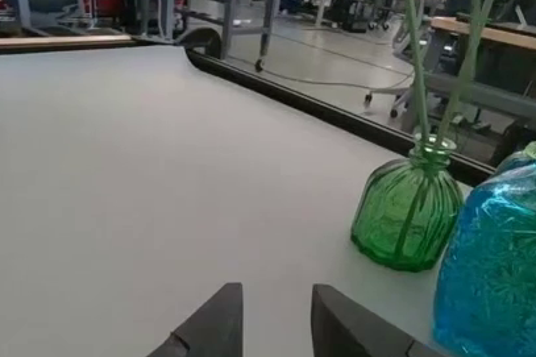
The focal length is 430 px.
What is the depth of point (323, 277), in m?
0.26
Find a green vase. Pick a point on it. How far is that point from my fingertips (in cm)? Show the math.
Where the fingertips would meet: pixel (281, 296), depth ≈ 10.9 cm
Green vase: pixel (412, 200), depth ≈ 26.4 cm
Ahead = object depth − fingertip depth = 26.4 − 10.9 = 15.5 cm
Right of the fingertips ≈ 9.7 cm
Down from the fingertips ≈ -3.3 cm
Distance = √(ahead² + right² + down²) = √(15.5² + 9.7² + (-3.3)²) = 18.6 cm
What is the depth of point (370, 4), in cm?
476.4
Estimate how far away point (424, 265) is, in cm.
28.1
